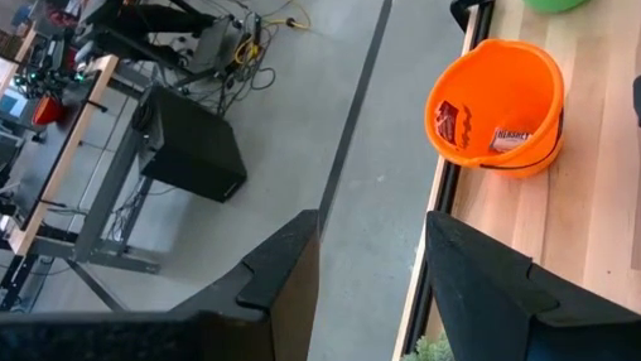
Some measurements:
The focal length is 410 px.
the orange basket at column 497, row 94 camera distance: 57.9 cm
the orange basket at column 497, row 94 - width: 16.8 cm
